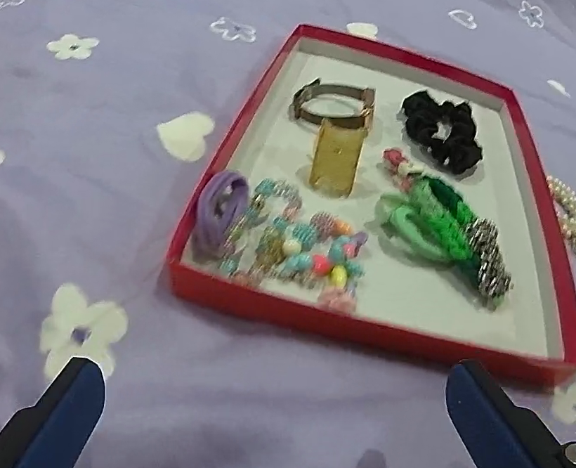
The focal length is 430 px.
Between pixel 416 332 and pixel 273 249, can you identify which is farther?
pixel 273 249

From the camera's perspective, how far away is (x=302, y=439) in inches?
5.56

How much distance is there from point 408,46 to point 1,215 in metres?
0.402

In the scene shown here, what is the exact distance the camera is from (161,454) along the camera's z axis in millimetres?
137

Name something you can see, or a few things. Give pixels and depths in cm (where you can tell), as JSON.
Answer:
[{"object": "bangle", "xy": [334, 107]}, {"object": "black scrunchie", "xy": [440, 132]}, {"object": "bead bracelets", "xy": [289, 251]}, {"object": "red tray", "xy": [366, 332], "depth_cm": 17.9}]

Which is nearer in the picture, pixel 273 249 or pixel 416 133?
pixel 273 249

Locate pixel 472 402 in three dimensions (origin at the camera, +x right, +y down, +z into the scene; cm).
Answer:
(4.5, 4.1, 9.3)

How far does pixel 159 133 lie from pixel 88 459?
193 mm

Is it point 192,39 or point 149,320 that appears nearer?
point 149,320

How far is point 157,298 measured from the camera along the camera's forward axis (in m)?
0.188

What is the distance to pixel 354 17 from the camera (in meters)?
0.423

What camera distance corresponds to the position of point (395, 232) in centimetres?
24.7

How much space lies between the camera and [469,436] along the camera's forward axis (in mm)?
93

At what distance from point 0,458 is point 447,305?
211 mm

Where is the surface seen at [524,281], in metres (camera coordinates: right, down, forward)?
(0.145, 0.028, 0.237)

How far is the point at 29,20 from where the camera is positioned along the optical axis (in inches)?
12.33

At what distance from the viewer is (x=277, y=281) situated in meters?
0.211

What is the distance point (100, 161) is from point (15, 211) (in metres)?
0.061
